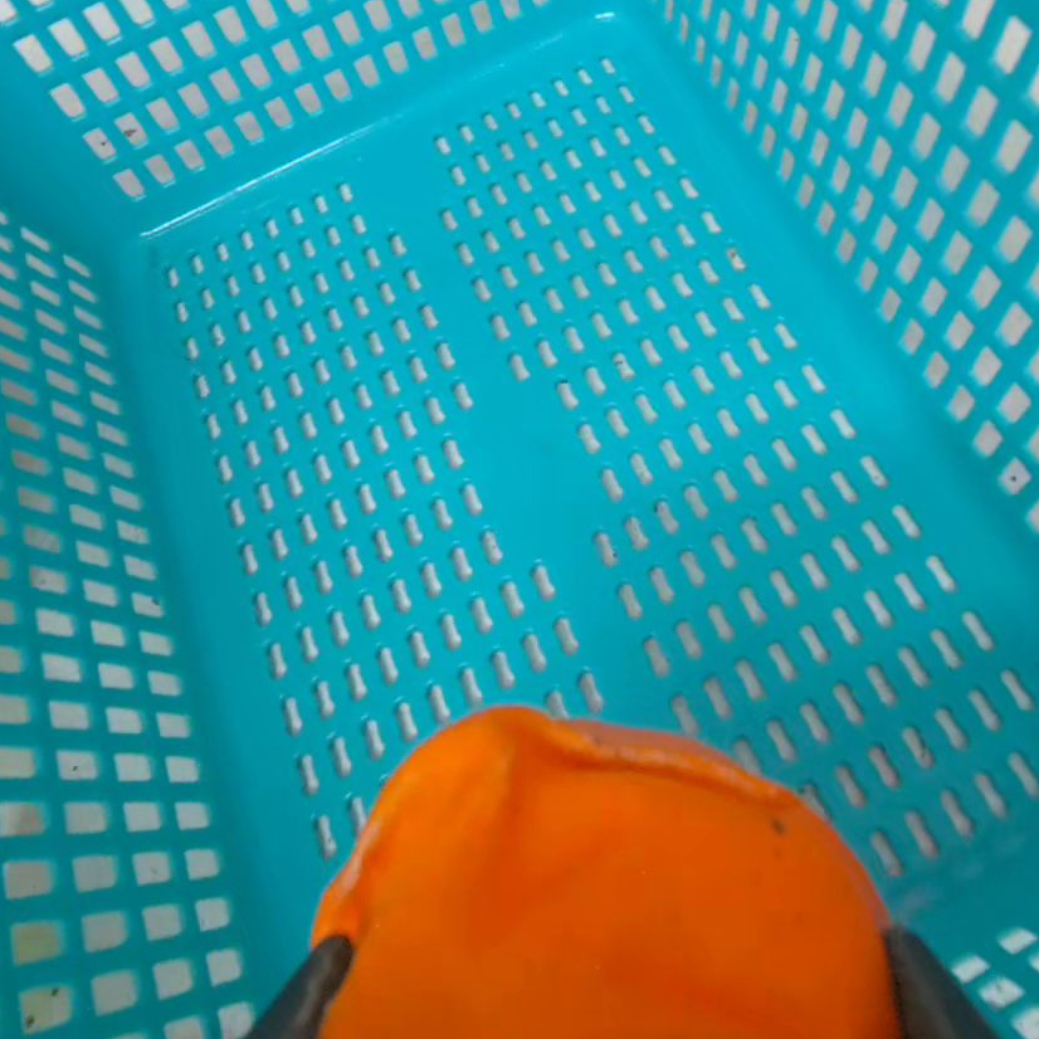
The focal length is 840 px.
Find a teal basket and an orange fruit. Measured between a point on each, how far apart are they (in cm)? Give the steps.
Teal basket: at (744, 25), depth: about 24.5 cm
Orange fruit: at (610, 954), depth: about 7.5 cm
Offset across the image: about 16.8 cm
Depth offset = 24.5 - 7.5 = 17.0 cm
Straight-line distance = sqrt(offset across the image^2 + depth offset^2) = sqrt(16.8^2 + 17.0^2) = 23.9 cm
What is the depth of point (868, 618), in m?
0.210
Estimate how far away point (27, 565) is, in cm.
19.4
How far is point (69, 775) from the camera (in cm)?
17.6
